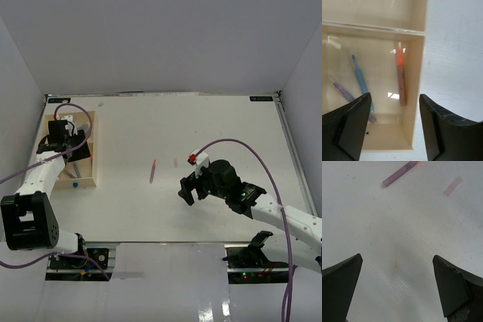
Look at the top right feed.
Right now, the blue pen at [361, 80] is 4.0 inches from the gripper tips.
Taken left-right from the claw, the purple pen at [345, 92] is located 3.5 inches to the left.
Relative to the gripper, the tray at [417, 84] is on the right.
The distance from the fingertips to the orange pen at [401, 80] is 3.5 inches.
